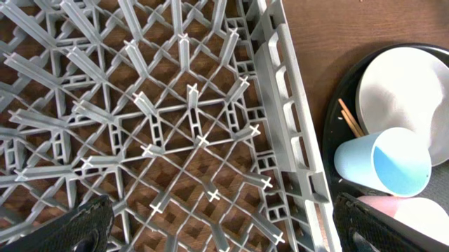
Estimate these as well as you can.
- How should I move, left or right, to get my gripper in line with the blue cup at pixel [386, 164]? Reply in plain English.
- I'd say right.
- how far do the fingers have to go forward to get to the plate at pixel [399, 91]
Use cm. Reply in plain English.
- 28.2 cm or so.
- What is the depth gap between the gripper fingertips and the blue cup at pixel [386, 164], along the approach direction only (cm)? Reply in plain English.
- Approx. 17.5 cm.
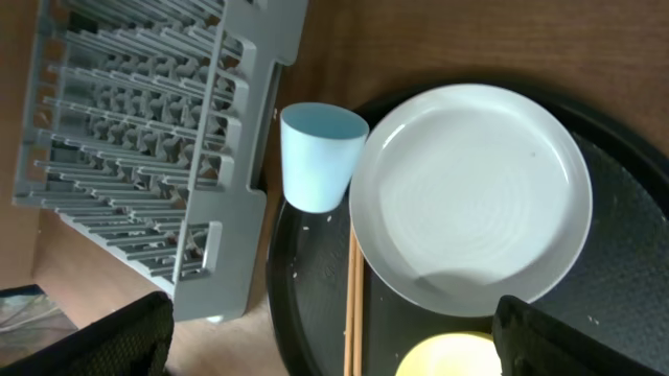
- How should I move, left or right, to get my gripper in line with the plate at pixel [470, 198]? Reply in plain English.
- I'd say right.
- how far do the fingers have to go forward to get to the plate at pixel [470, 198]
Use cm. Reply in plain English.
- 18.3 cm or so.
